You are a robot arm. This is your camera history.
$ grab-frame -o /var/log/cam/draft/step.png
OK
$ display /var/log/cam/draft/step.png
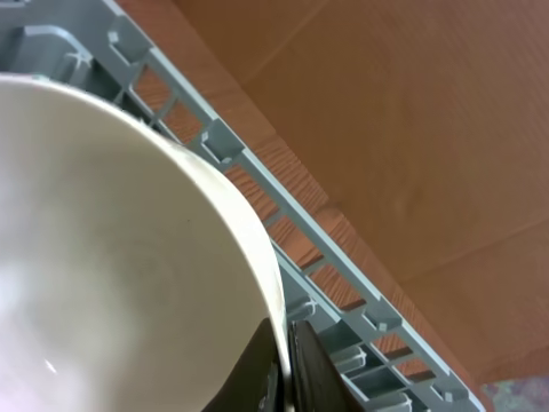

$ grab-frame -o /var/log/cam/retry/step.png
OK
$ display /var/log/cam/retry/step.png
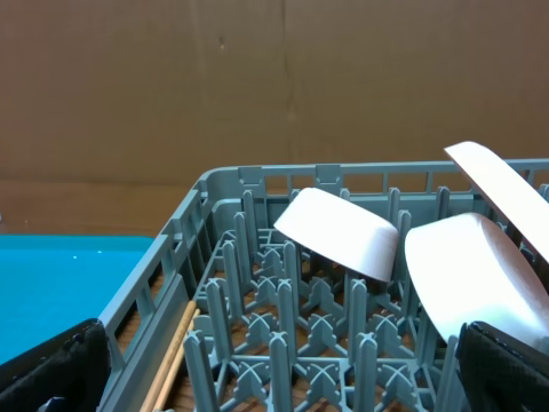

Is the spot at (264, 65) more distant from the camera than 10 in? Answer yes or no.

Yes

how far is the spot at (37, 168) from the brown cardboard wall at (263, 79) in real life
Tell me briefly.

Estimated: 20.9 in.

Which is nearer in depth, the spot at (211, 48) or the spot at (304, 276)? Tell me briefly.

The spot at (304, 276) is closest.

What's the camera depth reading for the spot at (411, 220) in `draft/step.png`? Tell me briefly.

Looks like 20.1 in.

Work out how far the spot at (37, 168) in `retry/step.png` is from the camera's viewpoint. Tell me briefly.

Close to 30.6 in.

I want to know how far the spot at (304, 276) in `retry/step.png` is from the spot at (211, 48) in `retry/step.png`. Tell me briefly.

Estimated: 15.4 in.

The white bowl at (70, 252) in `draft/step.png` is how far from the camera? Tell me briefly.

Maybe 4.3 in.

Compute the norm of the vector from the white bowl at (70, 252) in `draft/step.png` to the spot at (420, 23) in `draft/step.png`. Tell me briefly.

approx 17.2 in

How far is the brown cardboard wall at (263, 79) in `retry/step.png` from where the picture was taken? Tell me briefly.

That's 22.6 in.

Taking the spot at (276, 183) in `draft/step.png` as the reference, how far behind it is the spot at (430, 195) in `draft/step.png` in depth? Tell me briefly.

That's about 8.5 in.

